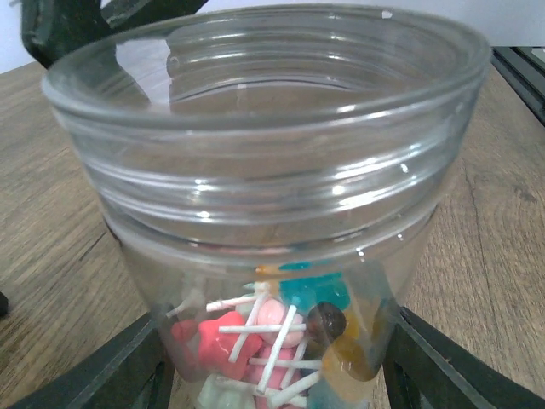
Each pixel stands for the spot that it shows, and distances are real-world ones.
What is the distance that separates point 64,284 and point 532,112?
40.5cm

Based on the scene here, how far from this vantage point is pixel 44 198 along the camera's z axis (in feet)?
0.785

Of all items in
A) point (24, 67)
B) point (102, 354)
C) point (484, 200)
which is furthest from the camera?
point (24, 67)

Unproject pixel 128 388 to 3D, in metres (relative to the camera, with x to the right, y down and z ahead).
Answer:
(-0.027, 0.033, 0.060)

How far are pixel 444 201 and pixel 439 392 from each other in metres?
0.181

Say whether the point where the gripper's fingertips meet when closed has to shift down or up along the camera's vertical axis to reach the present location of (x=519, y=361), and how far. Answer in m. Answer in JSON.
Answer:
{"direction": "down", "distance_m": 0.027}

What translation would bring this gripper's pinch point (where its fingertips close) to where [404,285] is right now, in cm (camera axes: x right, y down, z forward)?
(6.3, 0.3, 6.8)

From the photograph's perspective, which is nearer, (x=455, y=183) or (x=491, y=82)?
(x=455, y=183)

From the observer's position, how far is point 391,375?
7.8 cm

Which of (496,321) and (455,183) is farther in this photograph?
(455,183)

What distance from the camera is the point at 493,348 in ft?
0.448

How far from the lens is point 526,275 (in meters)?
0.164

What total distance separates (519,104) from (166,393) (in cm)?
39.0

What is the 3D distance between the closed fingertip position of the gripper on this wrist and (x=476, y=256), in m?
0.134

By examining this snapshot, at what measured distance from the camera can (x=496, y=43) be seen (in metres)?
0.474

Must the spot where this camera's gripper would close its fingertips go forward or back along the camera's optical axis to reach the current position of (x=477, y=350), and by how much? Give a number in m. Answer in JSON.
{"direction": "forward", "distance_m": 0.041}

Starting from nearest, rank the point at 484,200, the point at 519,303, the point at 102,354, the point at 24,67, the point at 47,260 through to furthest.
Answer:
the point at 102,354 → the point at 519,303 → the point at 47,260 → the point at 484,200 → the point at 24,67

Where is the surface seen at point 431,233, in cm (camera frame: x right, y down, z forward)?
(9.0, 1.5, 19.2)

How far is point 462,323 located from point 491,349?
0.046ft

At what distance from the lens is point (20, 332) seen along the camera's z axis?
0.504 ft

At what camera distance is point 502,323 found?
14.5cm

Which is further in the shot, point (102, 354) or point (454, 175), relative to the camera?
point (454, 175)

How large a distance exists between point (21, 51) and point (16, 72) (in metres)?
0.078

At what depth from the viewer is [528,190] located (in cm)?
21.8

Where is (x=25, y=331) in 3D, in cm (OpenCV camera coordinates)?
(-11.7, 5.8, 15.4)

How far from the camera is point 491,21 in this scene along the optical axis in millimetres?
459
